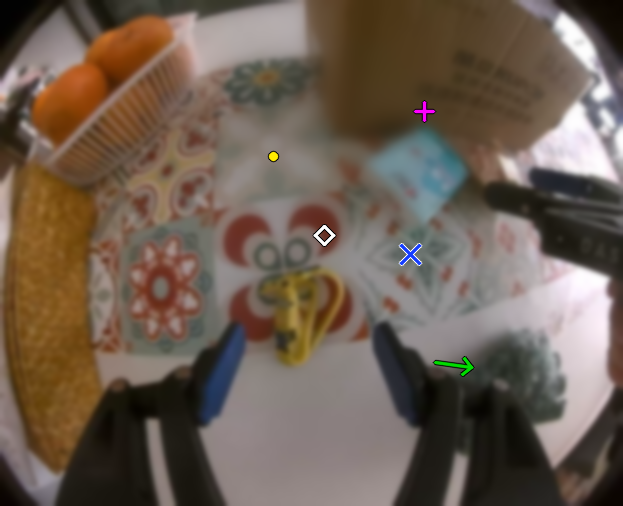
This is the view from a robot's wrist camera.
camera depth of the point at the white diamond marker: 6 inches
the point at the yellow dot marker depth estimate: 7 inches
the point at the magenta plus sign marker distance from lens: 5 inches
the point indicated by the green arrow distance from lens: 5 inches
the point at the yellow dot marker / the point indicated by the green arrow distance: 9 inches
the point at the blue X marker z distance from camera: 6 inches
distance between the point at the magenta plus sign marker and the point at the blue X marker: 4 inches
